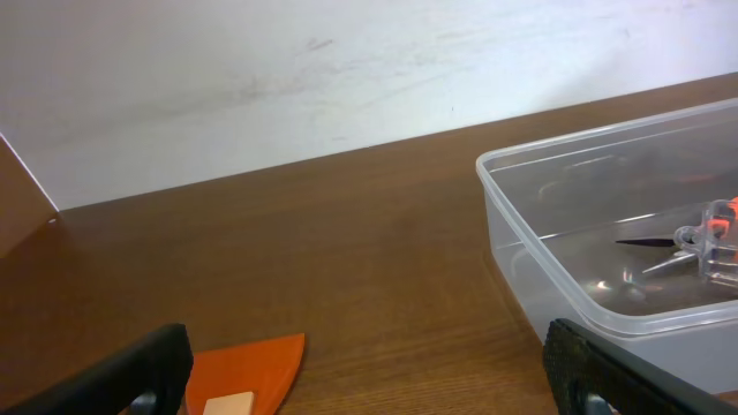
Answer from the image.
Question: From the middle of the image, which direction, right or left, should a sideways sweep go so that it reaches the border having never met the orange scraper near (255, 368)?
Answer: right

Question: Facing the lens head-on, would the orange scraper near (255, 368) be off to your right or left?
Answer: right

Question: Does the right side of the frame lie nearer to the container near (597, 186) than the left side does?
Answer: yes

